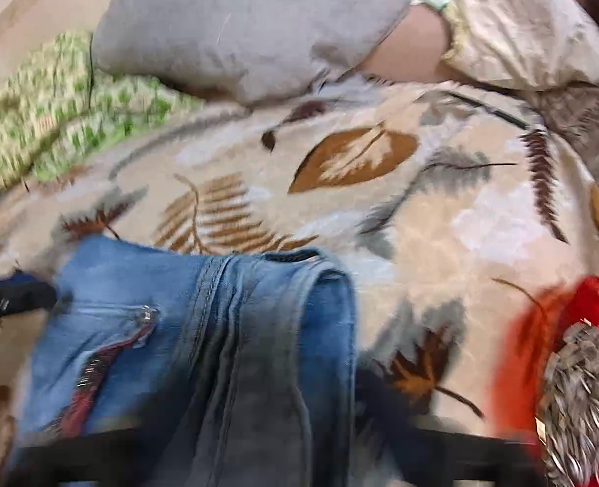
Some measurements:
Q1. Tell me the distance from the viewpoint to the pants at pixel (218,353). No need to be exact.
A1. It's roughly 13 centimeters from the lens.

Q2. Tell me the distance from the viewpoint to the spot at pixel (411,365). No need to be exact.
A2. It's roughly 17 centimeters from the lens.

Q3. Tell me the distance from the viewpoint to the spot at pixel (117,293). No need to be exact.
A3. It's roughly 16 centimeters from the lens.

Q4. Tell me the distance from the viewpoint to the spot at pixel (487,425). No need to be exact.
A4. It's roughly 14 centimeters from the lens.

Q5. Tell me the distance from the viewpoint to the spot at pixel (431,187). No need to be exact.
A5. It's roughly 25 centimeters from the lens.

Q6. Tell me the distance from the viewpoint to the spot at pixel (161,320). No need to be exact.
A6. It's roughly 14 centimeters from the lens.

